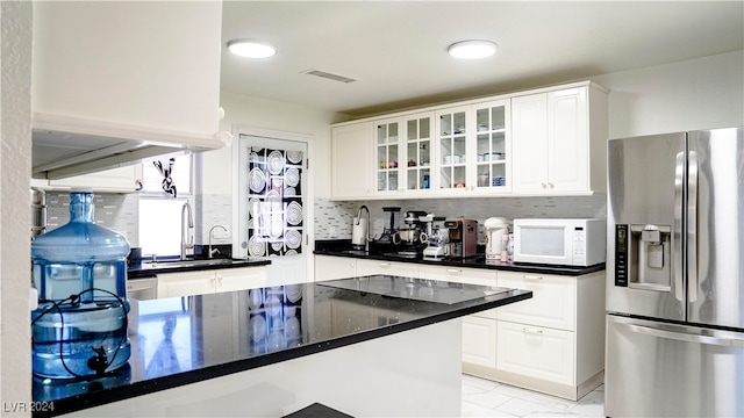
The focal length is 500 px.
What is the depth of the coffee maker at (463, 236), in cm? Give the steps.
Edges: (460, 218), (460, 258)
Real span ≈ 33.7 cm
Span in the image = 258 - 218 = 40 px
Distance = focal length · real span / span in the image = 500 · 33.7 / 40 = 421.2 cm
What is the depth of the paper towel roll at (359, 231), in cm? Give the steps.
Edges: (359, 217), (359, 246)
Real span ≈ 29.8 cm
Span in the image = 246 - 217 = 29 px
Distance = focal length · real span / span in the image = 500 · 29.8 / 29 = 513.8 cm
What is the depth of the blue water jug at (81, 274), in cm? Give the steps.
Edges: (79, 191), (81, 378)
Real span ≈ 38.8 cm
Span in the image = √((81 - 79)² + (378 - 191)²) = 187 px
Distance = focal length · real span / span in the image = 500 · 38.8 / 187 = 103.7 cm
